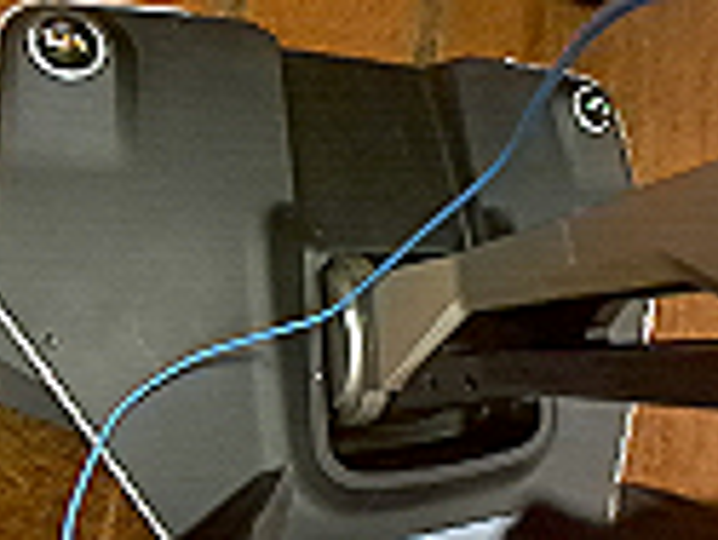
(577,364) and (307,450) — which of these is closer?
(577,364)

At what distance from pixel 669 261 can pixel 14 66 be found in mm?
454

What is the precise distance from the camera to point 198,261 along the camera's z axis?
40.0 cm

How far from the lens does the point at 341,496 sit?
0.379 m

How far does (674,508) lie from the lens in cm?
8.1

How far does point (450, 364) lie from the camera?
0.945ft

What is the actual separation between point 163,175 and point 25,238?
0.105m

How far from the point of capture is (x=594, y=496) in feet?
1.529

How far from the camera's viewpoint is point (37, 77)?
15.76 inches

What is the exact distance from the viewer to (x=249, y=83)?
46.1 cm

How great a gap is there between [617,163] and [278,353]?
454 millimetres

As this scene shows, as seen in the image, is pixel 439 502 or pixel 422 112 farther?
pixel 422 112

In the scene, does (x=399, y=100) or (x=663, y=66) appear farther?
(x=663, y=66)

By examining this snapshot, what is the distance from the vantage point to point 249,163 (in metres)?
0.438

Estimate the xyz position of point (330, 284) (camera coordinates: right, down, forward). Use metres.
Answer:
(-0.020, 0.010, 0.373)

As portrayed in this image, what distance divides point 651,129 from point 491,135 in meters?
0.653

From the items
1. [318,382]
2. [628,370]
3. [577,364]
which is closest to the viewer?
[628,370]

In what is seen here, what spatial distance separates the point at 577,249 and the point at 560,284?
18 mm

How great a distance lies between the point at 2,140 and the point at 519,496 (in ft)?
1.607

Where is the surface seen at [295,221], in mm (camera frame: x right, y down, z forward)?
(-51, -39, 420)

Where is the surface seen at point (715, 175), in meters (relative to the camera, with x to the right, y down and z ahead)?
(0.104, -0.028, 0.151)

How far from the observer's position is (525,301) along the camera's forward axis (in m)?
0.236

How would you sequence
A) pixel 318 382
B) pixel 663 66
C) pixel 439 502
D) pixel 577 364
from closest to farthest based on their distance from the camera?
pixel 577 364, pixel 318 382, pixel 439 502, pixel 663 66
